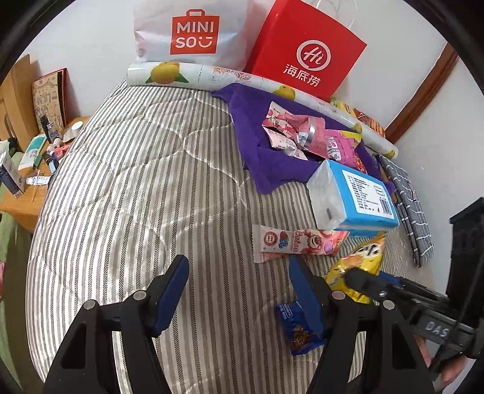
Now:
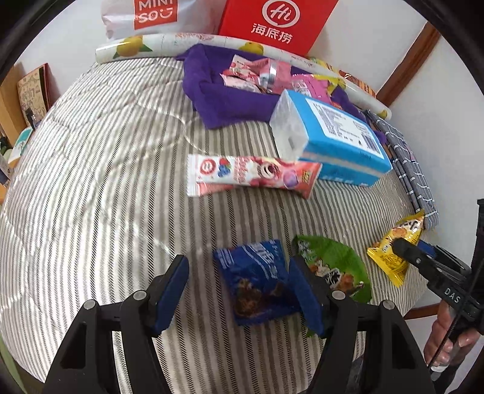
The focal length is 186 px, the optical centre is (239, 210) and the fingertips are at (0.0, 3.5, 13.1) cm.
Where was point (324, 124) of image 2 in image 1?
[356, 199]
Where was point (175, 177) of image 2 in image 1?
[241, 244]
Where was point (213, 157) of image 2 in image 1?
[273, 229]
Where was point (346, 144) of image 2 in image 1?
[370, 215]
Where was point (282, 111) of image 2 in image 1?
[322, 181]
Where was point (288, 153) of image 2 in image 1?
[325, 220]
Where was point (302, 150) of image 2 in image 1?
[338, 223]
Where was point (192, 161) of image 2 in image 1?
[256, 232]
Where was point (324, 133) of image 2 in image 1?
[356, 209]
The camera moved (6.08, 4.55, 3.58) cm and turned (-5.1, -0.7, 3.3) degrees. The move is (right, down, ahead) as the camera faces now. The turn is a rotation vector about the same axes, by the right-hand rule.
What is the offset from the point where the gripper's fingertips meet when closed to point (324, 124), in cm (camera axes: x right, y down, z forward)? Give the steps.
Match in image 1: (356, 199)
Lens distortion: too large to triangulate
Depth ≈ 15.5 cm
Right of the camera ≈ 8.4 cm
Down from the camera ≈ -8.4 cm
Offset = (right, down, depth) - fingertips = (8.4, -8.4, 15.5) - (0.0, 3.5, 13.1) = (8.4, -11.9, 2.4) cm
If I closed now, would that point be between the fingertips? no
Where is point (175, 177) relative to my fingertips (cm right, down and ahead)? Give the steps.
Match in image 1: (241, 244)
Lens distortion: small
With the camera's turn undone = (241, 244) rotated by (5.1, 0.7, -3.3) degrees = (245, 227)
Shift in x = 245 - 175 = 70 px
Pixels from centre = 245 - 239 = 6 px
Depth = (focal length * move right - pixels from centre * move ahead) / shift = (186 * 6.08 - 6 * 3.58) / 70 = (1130.88 - 21.48) / 70 = 1109.4 / 70 = 15.8 cm
Right of the camera ≈ -5.7 cm
Down from the camera ≈ -3.0 cm
Offset = (right, down, depth) - fingertips = (-5.7, -3.0, 15.8) - (0.0, 3.5, 13.1) = (-5.7, -6.5, 2.7) cm
If I closed now, would that point be between the fingertips? no
